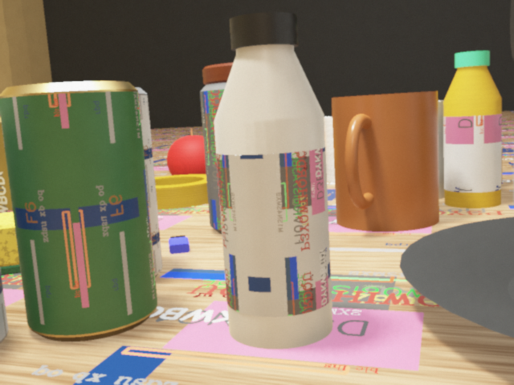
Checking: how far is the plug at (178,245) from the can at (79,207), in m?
0.171

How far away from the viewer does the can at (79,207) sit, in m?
0.256

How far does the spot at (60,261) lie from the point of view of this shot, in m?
0.259

